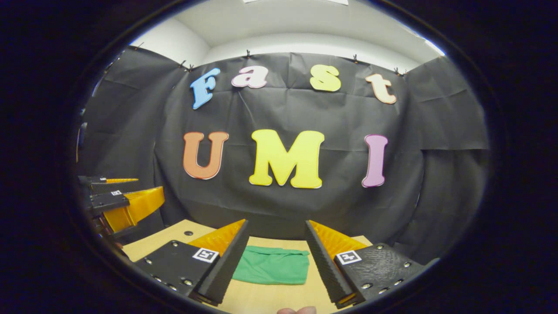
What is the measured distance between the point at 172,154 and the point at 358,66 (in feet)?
4.914

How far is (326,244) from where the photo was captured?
0.086 metres

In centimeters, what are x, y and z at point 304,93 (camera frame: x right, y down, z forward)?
(14.4, -44.1, 70.7)

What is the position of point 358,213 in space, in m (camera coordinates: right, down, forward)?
(0.423, 0.326, 0.617)

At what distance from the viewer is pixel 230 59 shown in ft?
2.522

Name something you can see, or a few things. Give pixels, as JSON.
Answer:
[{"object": "table", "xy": [261, 298]}]

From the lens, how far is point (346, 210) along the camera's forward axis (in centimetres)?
62.0

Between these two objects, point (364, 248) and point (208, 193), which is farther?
point (208, 193)

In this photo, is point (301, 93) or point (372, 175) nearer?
point (372, 175)

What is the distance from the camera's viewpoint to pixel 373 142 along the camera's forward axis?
625 mm

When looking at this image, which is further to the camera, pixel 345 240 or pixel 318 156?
pixel 318 156

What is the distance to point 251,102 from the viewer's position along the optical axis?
0.711m

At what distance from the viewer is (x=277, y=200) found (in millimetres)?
649

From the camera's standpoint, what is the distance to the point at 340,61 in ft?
2.370

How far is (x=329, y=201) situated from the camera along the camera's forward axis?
24.63 inches

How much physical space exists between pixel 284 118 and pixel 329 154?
0.999ft

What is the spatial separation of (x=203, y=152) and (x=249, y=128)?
0.299 meters

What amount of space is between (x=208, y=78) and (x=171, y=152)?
669 mm
